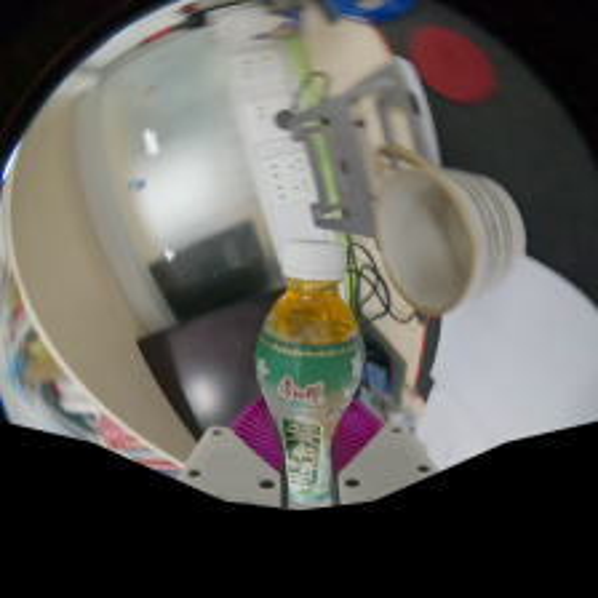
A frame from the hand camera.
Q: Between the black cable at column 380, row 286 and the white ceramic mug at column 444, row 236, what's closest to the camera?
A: the white ceramic mug
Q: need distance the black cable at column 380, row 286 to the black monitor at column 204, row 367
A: around 35 cm
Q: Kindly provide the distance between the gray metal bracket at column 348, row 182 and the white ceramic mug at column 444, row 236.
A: around 14 cm
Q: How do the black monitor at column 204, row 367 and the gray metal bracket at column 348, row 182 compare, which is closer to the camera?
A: the gray metal bracket
